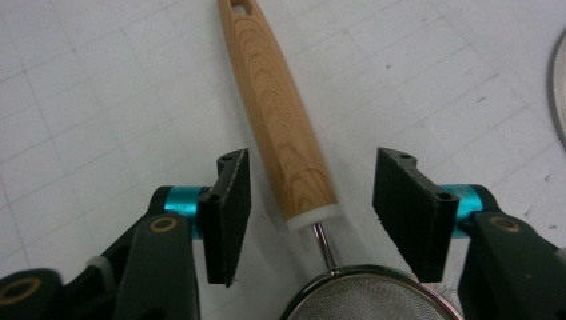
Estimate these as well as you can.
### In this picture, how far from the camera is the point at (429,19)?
about 14.4 cm

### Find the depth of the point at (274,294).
about 10.7 cm

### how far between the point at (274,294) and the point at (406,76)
about 11.0 cm

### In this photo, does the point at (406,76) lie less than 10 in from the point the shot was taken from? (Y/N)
Y

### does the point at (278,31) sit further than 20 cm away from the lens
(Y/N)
N

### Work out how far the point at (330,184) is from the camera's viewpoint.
about 9.9 cm

